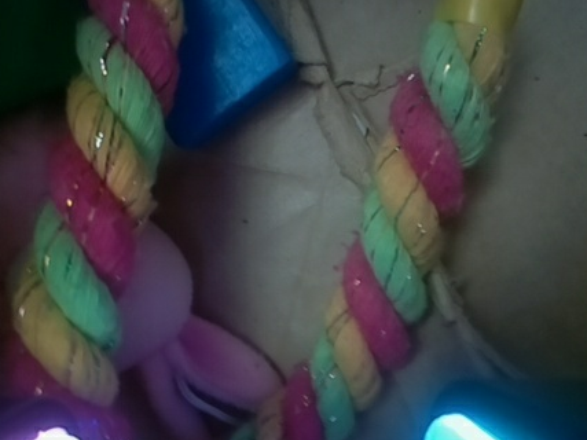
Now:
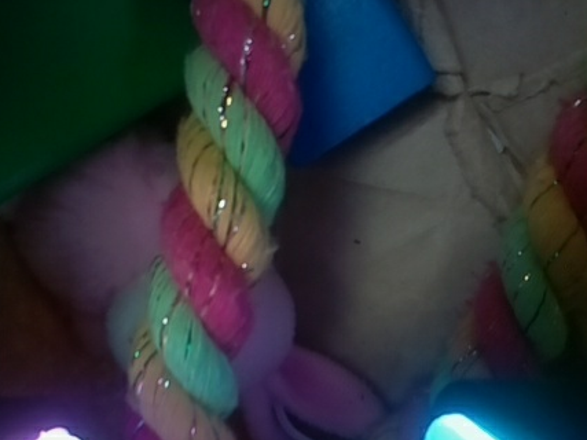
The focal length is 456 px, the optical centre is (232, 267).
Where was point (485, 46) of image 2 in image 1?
[349, 42]
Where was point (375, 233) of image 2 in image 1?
[261, 212]
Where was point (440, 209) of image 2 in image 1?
[316, 189]
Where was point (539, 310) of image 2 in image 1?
[393, 266]
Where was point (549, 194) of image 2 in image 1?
[392, 158]
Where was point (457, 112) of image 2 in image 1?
[323, 97]
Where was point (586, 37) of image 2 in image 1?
hidden
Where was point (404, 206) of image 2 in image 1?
[285, 187]
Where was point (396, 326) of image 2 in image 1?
[284, 301]
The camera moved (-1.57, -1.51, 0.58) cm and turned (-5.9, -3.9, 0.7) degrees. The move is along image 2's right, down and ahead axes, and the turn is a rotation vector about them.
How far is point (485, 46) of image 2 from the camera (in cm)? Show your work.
Match in image 1: (349, 42)
Lens distortion: too large to triangulate
Depth by eye ≈ 7.6 cm
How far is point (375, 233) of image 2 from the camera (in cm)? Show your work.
Match in image 1: (261, 212)
Lens distortion: small
With the camera's turn undone = (261, 212) rotated by (5.9, 3.9, -0.7) degrees = (292, 162)
Disparity in x = 292 - 375 = -83 px
Pixels from centre = 292 - 232 = 60 px
Depth = (focal length · move right - pixels from centre · move ahead) / disparity = (456 · (-1.57) - 60 · 0.58) / (-83) = (-715.92 - 34.8) / (-83) = -750.72 / (-83) = 9.0 cm
